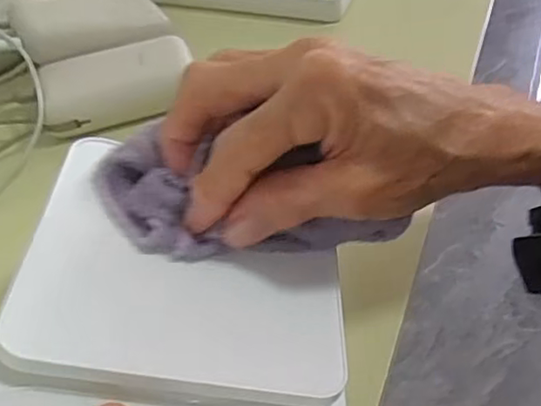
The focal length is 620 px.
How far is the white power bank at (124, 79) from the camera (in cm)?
41.9
